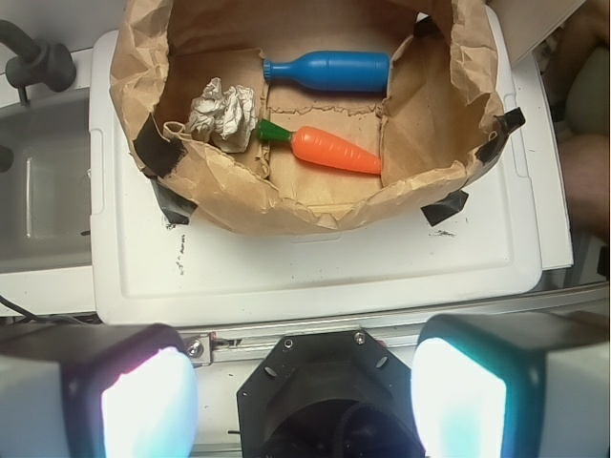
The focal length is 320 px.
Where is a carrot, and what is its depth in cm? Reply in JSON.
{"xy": [334, 150], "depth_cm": 26.5}
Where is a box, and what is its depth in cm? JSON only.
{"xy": [239, 205], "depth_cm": 16.6}
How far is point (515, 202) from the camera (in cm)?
28.0
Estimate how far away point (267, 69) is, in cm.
26.8
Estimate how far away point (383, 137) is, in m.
0.28
